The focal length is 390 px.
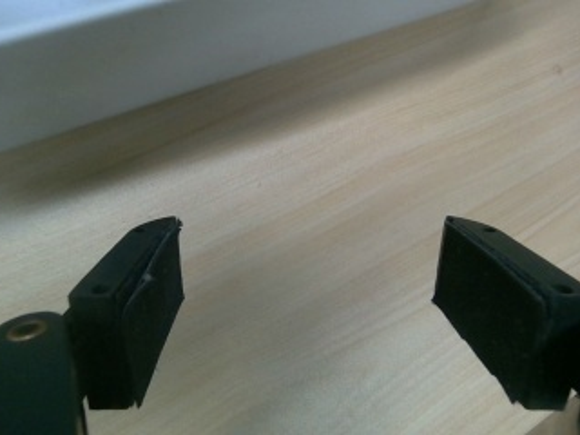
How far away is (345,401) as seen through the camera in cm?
16.9

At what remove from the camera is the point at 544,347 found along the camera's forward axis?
0.227ft

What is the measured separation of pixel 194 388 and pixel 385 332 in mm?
85

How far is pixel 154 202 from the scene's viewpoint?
0.150m

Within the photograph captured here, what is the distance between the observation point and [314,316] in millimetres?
167

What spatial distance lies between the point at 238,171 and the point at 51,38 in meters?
0.092

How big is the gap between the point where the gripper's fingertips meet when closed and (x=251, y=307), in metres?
0.057

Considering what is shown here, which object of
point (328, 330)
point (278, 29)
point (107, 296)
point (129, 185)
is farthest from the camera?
point (328, 330)

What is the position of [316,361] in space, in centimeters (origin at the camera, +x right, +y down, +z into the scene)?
(1.1, 6.1, 16.6)

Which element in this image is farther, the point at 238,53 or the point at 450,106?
the point at 450,106

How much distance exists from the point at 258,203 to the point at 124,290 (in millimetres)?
98

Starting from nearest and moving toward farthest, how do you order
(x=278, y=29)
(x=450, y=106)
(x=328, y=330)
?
1. (x=278, y=29)
2. (x=328, y=330)
3. (x=450, y=106)

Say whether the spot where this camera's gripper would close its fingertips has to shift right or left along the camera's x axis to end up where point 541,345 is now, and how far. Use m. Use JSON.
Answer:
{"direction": "right", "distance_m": 0.039}

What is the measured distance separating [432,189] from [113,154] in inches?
5.51

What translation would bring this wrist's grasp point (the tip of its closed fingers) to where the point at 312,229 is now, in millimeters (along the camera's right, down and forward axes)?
(6, -3, 54)

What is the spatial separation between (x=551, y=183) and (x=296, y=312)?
0.151 m

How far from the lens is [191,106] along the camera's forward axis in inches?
6.12

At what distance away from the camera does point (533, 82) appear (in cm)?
20.9

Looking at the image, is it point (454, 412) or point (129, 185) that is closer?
point (129, 185)

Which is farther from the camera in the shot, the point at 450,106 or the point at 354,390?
the point at 450,106

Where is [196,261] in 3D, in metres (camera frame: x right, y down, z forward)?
(-0.037, 0.017, 0.153)

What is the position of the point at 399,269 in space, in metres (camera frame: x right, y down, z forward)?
(0.049, 0.023, 0.180)

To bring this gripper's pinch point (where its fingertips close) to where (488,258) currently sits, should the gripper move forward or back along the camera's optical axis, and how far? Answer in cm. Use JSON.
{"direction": "back", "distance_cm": 3.2}

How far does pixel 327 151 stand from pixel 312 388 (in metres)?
0.101

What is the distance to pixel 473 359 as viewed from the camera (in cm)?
19.0

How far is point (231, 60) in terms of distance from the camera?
13.3 centimetres

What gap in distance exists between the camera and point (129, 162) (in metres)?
0.147
